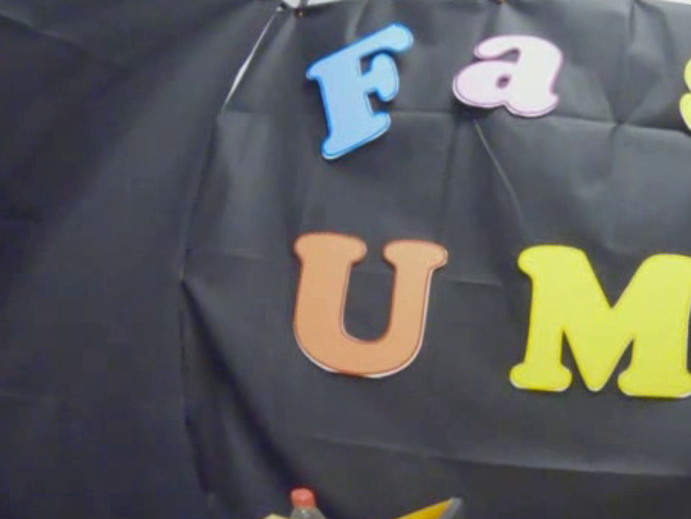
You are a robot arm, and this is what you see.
how far away is the spot at pixel (679, 455) from the spot at pixel (264, 138)
A) 89.1 inches
B) 45.9 inches
C) 173.1 inches
D) 23.6 inches
B
what depth is the spot at pixel (632, 289) at
A) 30.1 inches
B) 20.7 inches
C) 43.9 inches
A
Camera-to-spot at pixel (424, 448) range?
A) 34.6 inches
B) 160.2 inches
C) 74.4 inches
D) 344.7 inches
A
How far into the scene is the spot at pixel (491, 95), counting from the camera?
A) 19.5 inches
B) 36.6 inches
C) 69.0 inches
D) 10.3 inches
B
I'd like the distance from the camera to the spot at pixel (264, 138).
A) 29.2 inches
B) 12.7 inches
C) 19.3 inches
D) 44.1 inches
D
How far off is the spot at pixel (679, 455) from whoever took this picture?
A) 12.2 inches
B) 39.0 inches
C) 18.0 inches
D) 26.5 inches
D
